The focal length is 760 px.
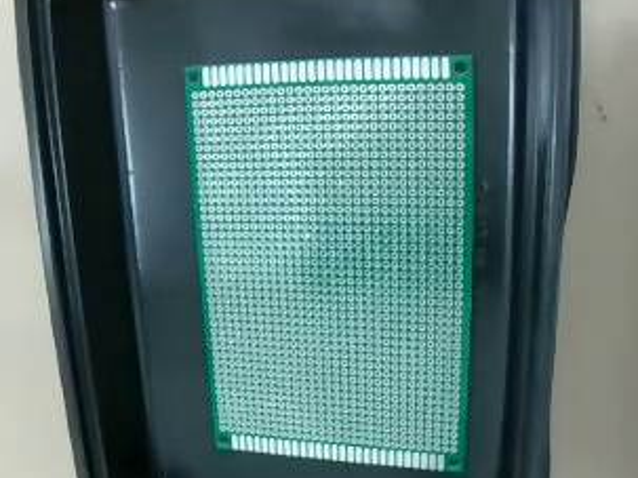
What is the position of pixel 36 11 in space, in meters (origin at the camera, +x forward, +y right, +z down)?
(0.187, -0.073, -0.062)

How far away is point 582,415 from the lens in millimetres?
205

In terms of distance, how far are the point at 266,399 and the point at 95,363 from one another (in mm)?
53

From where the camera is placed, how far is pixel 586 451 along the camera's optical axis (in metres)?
0.206

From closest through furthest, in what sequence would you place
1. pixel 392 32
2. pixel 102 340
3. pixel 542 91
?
pixel 542 91 → pixel 392 32 → pixel 102 340

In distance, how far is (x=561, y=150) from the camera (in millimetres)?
160

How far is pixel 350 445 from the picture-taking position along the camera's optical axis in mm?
224

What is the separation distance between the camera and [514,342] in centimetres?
19.8

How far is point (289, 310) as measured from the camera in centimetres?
21.9

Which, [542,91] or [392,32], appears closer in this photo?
[542,91]

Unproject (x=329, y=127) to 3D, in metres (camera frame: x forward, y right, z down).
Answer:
(0.204, 0.003, -0.030)

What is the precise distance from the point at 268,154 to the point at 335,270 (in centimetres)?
3.7

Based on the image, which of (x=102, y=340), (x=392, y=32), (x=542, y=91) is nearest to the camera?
(x=542, y=91)

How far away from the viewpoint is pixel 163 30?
208 millimetres

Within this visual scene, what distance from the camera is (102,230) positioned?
0.213m

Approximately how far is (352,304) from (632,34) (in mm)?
106

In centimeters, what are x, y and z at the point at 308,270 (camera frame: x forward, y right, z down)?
(21.5, -0.3, 0.9)

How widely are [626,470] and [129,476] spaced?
0.155m

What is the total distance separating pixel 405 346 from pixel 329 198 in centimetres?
4.6

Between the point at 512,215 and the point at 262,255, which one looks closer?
the point at 512,215

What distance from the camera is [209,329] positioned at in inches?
8.94

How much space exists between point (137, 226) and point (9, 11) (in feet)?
0.268
